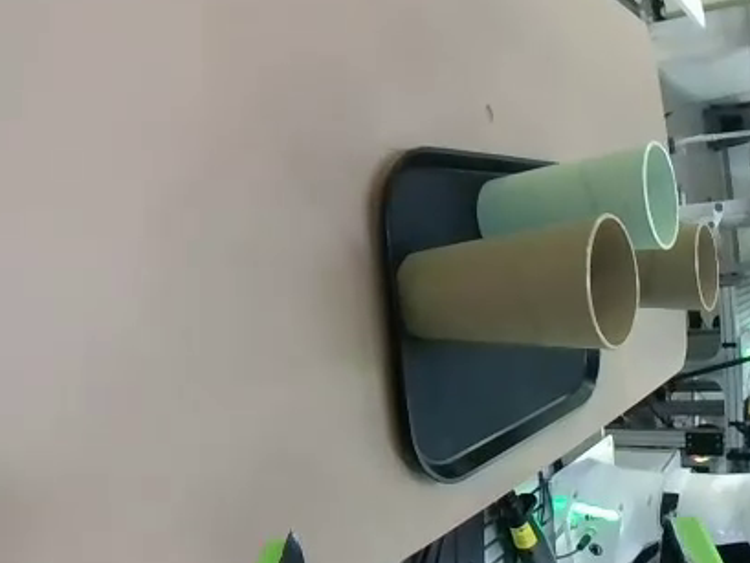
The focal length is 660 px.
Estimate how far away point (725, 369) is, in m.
2.23
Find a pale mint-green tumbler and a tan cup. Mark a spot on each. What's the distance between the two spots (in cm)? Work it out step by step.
Pale mint-green tumbler: at (629, 186), depth ~ 47.8 cm
Tan cup: at (556, 287), depth ~ 39.2 cm
Gap across the image ~ 10.4 cm
Depth gap = 47.8 - 39.2 = 8.6 cm
Total distance = sqrt(gap across the image**2 + depth gap**2) = sqrt(10.4**2 + 8.6**2) = 13.5 cm
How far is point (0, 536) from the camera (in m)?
0.24
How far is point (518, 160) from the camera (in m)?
0.62
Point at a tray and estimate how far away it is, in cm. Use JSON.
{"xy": [470, 398], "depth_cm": 55.5}
